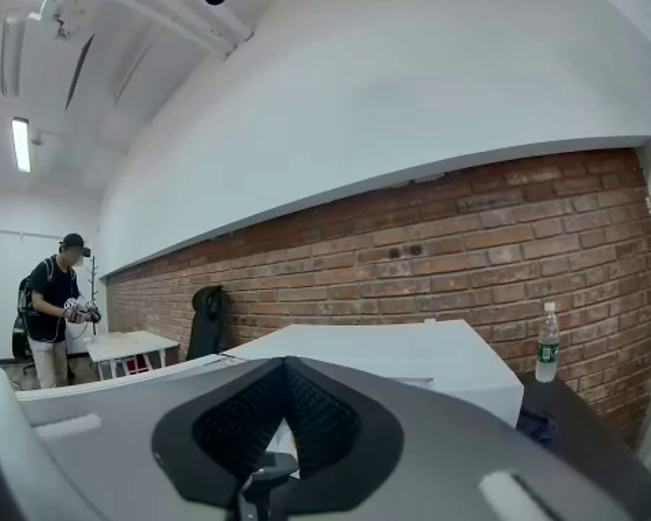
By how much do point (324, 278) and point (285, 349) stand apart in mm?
469

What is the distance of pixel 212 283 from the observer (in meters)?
1.094

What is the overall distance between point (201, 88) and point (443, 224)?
1.810m

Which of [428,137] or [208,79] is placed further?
[208,79]

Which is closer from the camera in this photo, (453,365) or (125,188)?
(453,365)

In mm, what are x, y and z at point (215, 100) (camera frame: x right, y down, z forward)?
(-665, -1042, 1004)

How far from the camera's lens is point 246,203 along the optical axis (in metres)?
0.827

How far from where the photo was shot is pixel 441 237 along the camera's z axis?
26.00 inches

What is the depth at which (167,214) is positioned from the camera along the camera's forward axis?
45.01 inches

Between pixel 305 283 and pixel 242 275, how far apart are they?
14.51 inches

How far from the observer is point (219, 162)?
928mm

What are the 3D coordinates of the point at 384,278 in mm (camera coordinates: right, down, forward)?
(210, 62, 728)

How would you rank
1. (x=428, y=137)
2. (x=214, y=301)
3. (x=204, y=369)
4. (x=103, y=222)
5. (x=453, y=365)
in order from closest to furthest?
(x=453, y=365), (x=204, y=369), (x=428, y=137), (x=214, y=301), (x=103, y=222)

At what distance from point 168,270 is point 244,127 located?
1210mm

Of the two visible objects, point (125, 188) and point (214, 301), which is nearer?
point (214, 301)

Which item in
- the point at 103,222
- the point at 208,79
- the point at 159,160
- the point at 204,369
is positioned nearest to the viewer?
the point at 204,369

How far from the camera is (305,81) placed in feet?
2.405

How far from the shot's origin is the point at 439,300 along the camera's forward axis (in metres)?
0.653

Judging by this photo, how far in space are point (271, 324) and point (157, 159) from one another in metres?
1.708

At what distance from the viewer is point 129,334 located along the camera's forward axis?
1.367 m

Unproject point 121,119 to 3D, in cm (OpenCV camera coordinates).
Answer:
(-228.0, -167.8, 138.6)

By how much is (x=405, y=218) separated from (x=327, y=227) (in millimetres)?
294

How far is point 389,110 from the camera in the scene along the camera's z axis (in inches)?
23.68
